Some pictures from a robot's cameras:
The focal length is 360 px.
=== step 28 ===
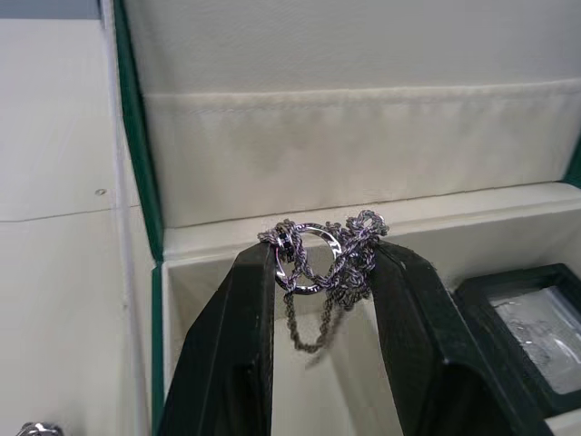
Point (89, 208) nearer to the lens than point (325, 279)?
no
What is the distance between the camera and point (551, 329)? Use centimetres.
The z-distance from the camera to point (551, 329) is 18.1 cm.
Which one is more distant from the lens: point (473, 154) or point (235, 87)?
Depth comparison of point (473, 154) and point (235, 87): the farther is point (473, 154).
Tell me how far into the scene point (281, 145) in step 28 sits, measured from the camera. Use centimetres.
Looking through the camera, point (281, 145) in step 28 is about 14.7 cm away.
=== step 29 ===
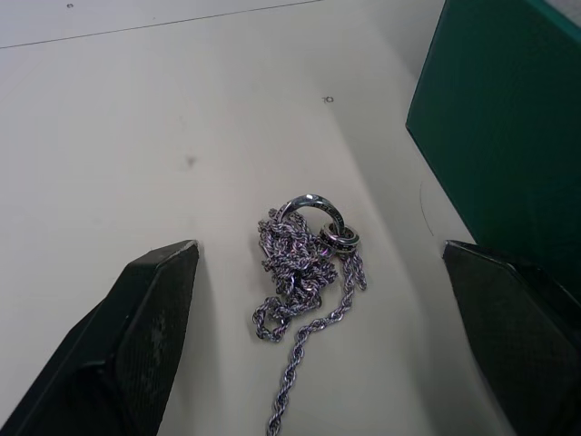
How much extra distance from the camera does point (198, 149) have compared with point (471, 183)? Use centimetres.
The front-to-back separation from point (471, 183) back to point (198, 149) is 2.6 cm.
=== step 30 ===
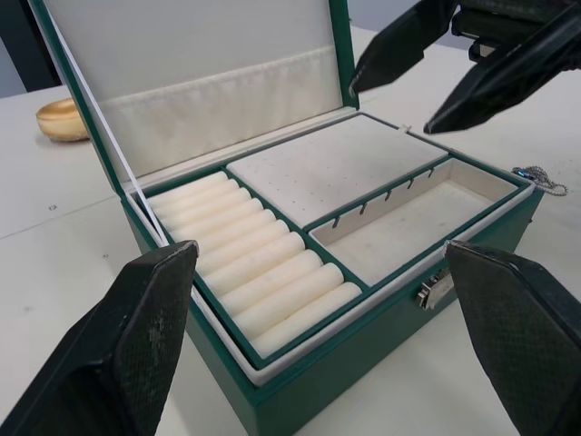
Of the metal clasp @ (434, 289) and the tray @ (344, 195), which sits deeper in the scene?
Of the metal clasp @ (434, 289) and the tray @ (344, 195), the more distant from the viewpoint is the tray.
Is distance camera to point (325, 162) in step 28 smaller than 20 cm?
yes
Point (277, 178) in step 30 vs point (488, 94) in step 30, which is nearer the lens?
Between point (277, 178) in step 30 and point (488, 94) in step 30, the lens is nearest to point (488, 94) in step 30.
